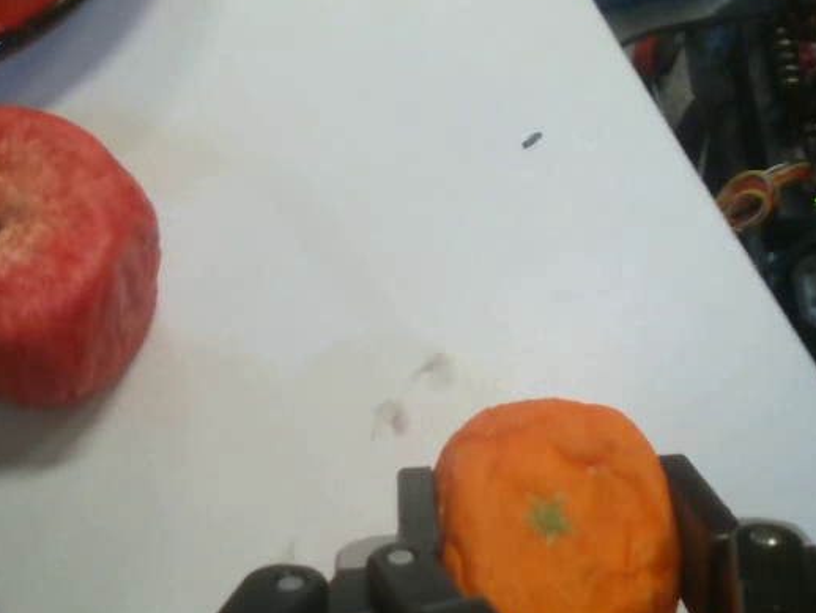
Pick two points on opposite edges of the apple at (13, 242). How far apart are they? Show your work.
Physical size ≈ 7.4 cm
Edges: (13, 107), (13, 402)
Apparent size = 402 - 107 = 295 px
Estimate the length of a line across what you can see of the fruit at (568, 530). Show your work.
Physical size ≈ 3.8 cm
Edges: (444, 534), (674, 528)
Apparent size = sqrt((674 - 444)^2 + (534 - 528)^2) = 230 px
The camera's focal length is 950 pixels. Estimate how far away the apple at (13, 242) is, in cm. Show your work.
Distance from the camera = focal length * physical size / apparent size = 950 * 7.4 / 295 = 23.8 cm
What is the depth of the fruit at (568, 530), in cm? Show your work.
Distance from the camera = focal length * physical size / apparent size = 950 * 3.8 / 230 = 15.7 cm
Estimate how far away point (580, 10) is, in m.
0.335
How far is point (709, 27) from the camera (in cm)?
65.4
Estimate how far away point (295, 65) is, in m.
0.319
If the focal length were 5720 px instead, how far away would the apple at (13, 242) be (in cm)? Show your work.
Distance from the camera = focal length * physical size / apparent size = 5720 * 7.4 / 295 = 143.5 cm
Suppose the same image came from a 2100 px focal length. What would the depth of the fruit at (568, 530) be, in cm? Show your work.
Distance from the camera = focal length * physical size / apparent size = 2100 * 3.8 / 230 = 34.7 cm
